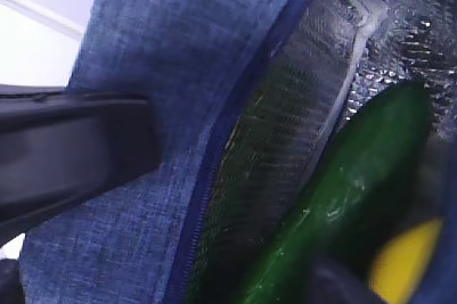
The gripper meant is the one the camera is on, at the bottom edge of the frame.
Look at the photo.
### Is the cucumber @ (310, 243) to the gripper's left or to its right?
Right, as far as I can tell.

### Ignoring left-right and up-down, how far ahead of the fingers along the gripper's axis is the cucumber @ (310, 243)?
Still 79 mm.

